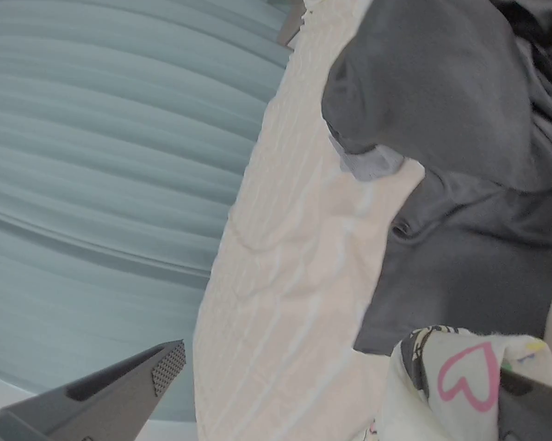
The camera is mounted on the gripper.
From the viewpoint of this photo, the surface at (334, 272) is 10.4 inches away.
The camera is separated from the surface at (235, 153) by 47.3 inches.
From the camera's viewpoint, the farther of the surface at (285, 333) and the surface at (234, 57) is the surface at (234, 57).
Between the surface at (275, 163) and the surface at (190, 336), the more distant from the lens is the surface at (190, 336).
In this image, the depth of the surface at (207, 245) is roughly 51.4 inches.
